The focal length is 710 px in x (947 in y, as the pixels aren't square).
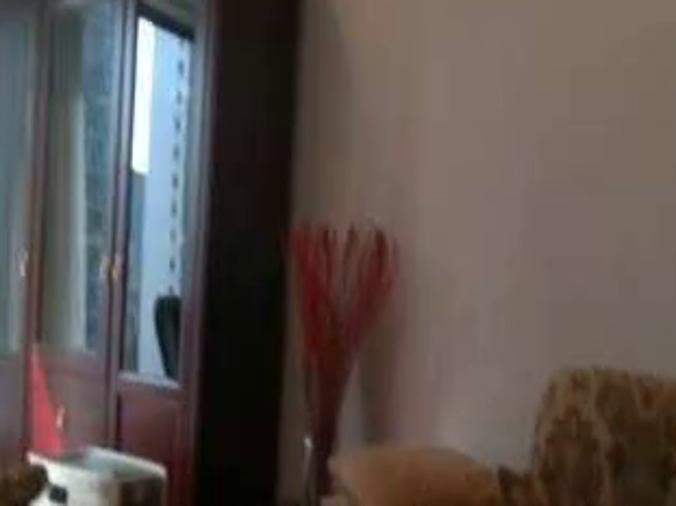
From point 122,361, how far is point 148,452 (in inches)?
11.61

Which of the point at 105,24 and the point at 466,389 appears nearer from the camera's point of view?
the point at 466,389

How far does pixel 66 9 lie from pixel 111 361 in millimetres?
1120

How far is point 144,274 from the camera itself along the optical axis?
269.4 centimetres

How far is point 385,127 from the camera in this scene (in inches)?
101.92

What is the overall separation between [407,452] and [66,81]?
1915 millimetres

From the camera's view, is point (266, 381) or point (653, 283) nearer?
point (653, 283)

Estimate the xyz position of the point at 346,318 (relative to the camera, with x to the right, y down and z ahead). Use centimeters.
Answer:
(3.6, 17.0, 244.1)

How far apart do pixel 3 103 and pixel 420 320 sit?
2062 millimetres

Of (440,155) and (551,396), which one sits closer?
(551,396)

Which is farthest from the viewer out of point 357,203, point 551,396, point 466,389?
point 357,203

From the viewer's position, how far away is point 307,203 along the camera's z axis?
2782 millimetres

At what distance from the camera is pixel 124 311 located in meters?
2.738

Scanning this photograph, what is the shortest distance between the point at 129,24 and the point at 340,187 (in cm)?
90.9

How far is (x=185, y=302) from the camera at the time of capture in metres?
2.499

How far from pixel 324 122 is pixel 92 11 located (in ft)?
3.236

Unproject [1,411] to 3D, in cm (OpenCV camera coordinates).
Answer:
(-141.9, 51.8, 319.3)

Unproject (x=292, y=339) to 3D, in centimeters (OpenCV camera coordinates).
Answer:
(-16.7, 25.5, 276.3)

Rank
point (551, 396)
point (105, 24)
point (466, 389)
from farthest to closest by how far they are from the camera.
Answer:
point (105, 24) → point (466, 389) → point (551, 396)

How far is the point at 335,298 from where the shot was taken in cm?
246.0

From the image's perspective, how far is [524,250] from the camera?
2219 millimetres

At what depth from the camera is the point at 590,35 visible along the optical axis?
2148 mm

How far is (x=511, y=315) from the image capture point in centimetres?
222.5
